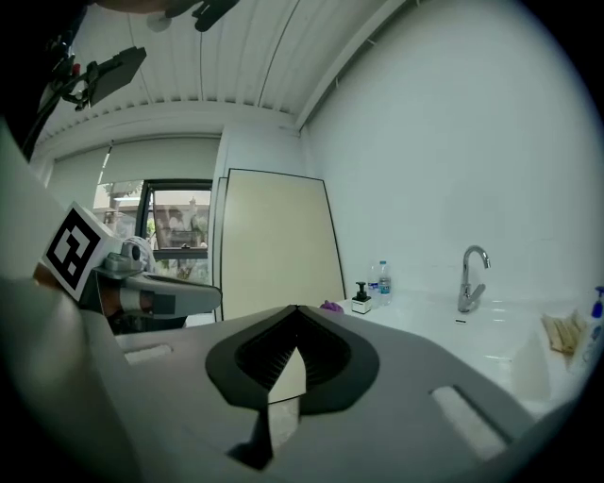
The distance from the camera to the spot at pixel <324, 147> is 136.8 centimetres.
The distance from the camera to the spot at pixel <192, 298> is 11.1 centimetres.
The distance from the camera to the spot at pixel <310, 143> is 164.0 centimetres.
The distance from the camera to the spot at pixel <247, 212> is 103.4 centimetres.
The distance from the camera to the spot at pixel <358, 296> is 60.8 centimetres.
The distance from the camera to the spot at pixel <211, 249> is 100.0 centimetres.
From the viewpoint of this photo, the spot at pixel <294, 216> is 116.4 centimetres away.
